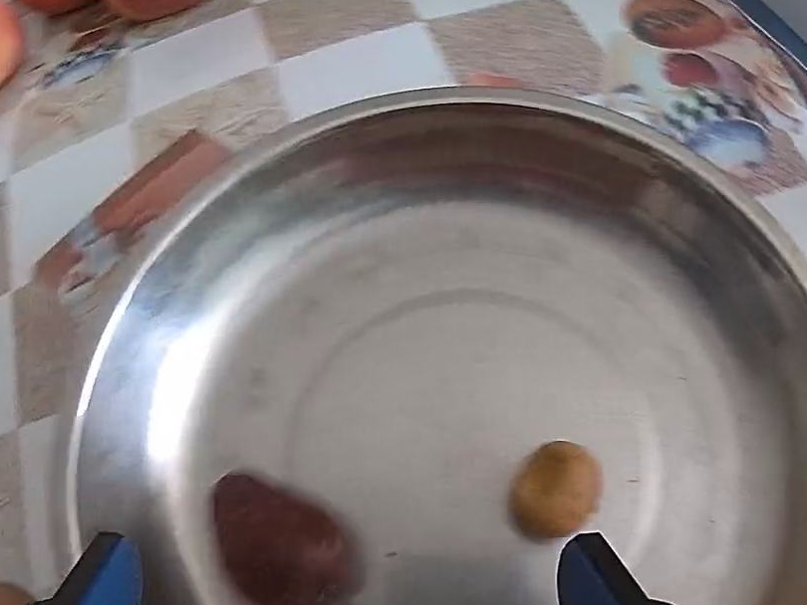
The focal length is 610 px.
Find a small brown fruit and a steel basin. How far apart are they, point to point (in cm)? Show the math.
Small brown fruit: pixel (555, 491), depth ≈ 14.4 cm
Steel basin: pixel (697, 252), depth ≈ 16.5 cm
Gap across the image ≈ 8.9 cm
Depth gap = 16.5 - 14.4 = 2.1 cm
Straight-line distance = √(gap across the image² + depth gap²) = √(8.9² + 2.1²) = 9.1 cm
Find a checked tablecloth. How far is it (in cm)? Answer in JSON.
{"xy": [369, 3], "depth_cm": 23.5}
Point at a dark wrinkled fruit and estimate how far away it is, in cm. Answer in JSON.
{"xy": [284, 545], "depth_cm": 14.8}
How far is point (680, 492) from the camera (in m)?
0.157
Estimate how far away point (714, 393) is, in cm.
16.2
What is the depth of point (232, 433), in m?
0.186
